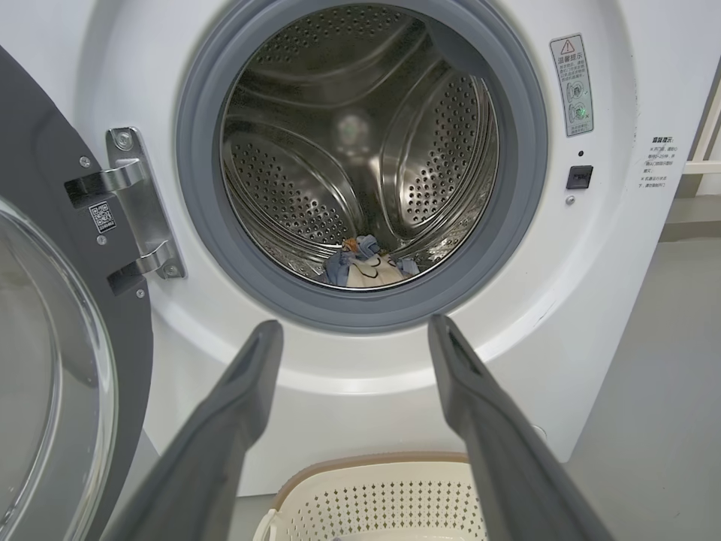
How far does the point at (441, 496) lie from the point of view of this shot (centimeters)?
45.2 cm

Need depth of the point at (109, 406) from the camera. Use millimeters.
197 mm

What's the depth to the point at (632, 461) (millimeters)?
539 mm

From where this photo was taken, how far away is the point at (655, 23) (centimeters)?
24.9 cm

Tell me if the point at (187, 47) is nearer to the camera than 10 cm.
No

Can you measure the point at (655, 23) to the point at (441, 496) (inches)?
20.4 in

